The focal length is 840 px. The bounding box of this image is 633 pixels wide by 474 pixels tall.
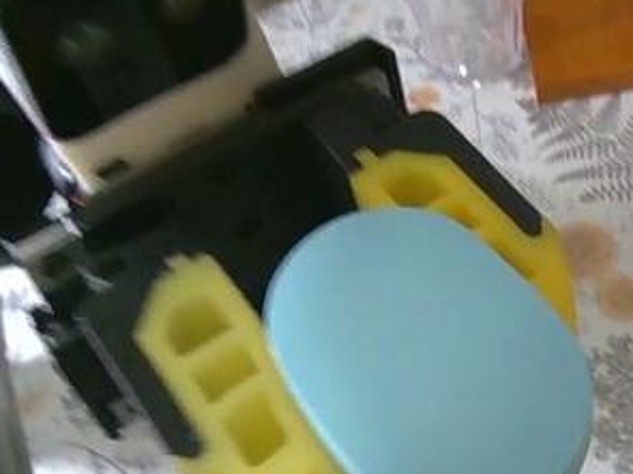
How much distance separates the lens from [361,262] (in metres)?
0.136

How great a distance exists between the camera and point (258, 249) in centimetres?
18.2

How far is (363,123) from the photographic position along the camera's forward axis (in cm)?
17.7

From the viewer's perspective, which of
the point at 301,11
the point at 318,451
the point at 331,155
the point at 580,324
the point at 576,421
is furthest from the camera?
the point at 301,11

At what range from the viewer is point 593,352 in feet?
1.380

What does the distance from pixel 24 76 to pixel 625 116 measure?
461 mm

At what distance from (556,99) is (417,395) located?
1.515ft

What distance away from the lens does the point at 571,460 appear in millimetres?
114

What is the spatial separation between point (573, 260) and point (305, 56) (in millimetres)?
287

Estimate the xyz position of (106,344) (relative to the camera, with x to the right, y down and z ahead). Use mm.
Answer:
(-37, 19, 152)

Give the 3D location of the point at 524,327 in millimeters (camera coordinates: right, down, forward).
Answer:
(32, 14, 125)

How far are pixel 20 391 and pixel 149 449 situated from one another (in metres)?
0.100

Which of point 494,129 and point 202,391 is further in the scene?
point 494,129

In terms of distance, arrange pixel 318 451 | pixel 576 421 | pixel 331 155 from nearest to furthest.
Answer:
pixel 576 421
pixel 318 451
pixel 331 155

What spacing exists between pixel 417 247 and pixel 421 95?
1.538 feet

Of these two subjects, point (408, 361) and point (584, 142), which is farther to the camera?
point (584, 142)

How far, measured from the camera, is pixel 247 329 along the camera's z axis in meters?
0.152

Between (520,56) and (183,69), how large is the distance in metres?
0.463

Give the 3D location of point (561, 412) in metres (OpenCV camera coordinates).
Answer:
(0.035, 0.025, 0.117)

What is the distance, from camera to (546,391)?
0.119 m

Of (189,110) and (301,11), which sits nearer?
(189,110)

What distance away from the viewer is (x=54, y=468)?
0.465 m

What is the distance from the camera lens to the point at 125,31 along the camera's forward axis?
140mm
